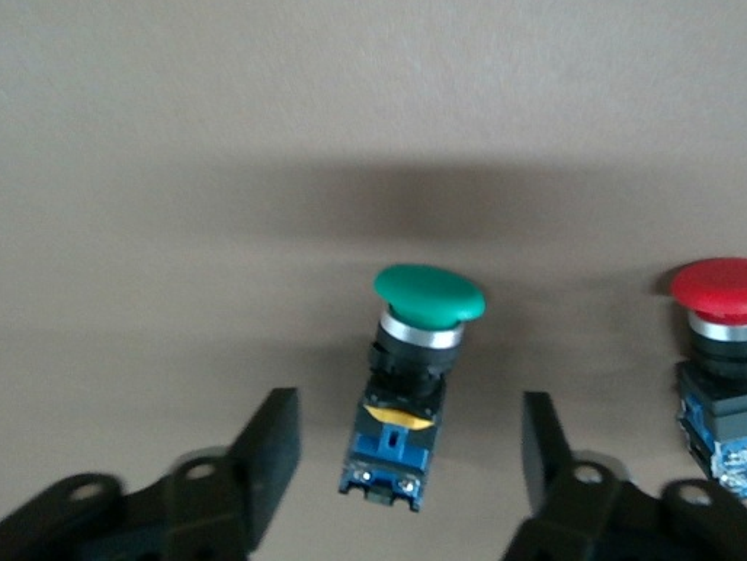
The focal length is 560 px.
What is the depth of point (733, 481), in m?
0.191
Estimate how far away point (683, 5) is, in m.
0.192
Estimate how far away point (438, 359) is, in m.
0.193
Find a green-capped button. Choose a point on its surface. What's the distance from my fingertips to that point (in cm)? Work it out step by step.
Where the fingertips would meet: at (414, 419), depth ≈ 16.4 cm
Green-capped button: at (429, 298), depth ≈ 19.2 cm
Forward = object depth - fingertip depth = 19.2 - 16.4 = 2.8 cm
Right of the fingertips ≈ 0.3 cm
Down from the fingertips ≈ -3.1 cm
Total distance = √(forward² + right² + down²) = √(2.8² + 0.3² + (-3.1)²) = 4.2 cm
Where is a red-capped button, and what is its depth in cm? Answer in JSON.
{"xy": [730, 291], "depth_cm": 18.5}
